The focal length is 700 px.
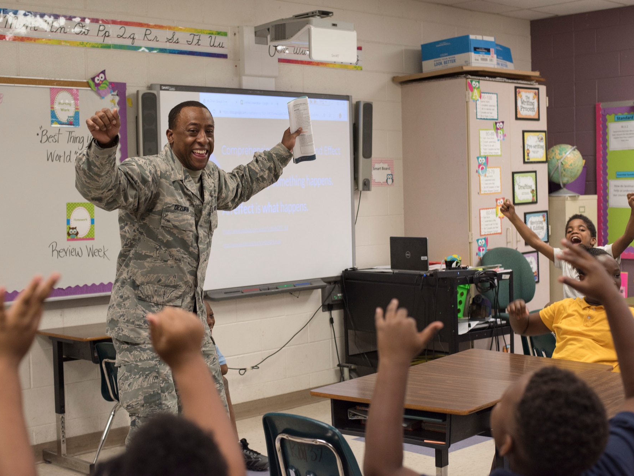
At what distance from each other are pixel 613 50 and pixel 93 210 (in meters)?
4.54

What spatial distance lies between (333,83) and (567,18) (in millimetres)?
2547

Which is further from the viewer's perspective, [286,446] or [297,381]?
[297,381]

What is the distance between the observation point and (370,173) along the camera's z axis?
204 inches

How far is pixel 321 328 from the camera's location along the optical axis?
16.5ft

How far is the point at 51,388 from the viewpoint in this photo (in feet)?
12.6

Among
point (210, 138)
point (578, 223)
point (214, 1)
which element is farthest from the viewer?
point (214, 1)

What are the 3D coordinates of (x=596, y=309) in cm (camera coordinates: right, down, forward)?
(113, 29, 285)

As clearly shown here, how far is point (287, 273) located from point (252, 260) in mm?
304

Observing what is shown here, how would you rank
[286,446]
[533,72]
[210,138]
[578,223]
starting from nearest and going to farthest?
[286,446] → [210,138] → [578,223] → [533,72]

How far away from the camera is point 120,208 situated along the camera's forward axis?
2.21m

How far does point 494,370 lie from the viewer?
253 cm

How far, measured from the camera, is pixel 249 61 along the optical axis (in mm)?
4499

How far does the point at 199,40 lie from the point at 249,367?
2.11m

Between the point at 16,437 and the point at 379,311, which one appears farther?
the point at 379,311

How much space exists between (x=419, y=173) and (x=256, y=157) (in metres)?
2.90

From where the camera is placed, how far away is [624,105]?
19.4 feet

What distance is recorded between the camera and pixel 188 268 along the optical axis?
233 centimetres

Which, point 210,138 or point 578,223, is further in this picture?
point 578,223

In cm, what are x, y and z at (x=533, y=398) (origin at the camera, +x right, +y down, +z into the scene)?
(30, 23, 99)

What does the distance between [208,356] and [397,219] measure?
3395 millimetres

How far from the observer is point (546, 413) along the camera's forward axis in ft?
3.19

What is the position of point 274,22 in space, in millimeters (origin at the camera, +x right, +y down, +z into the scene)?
(-262, -1338, 4360)
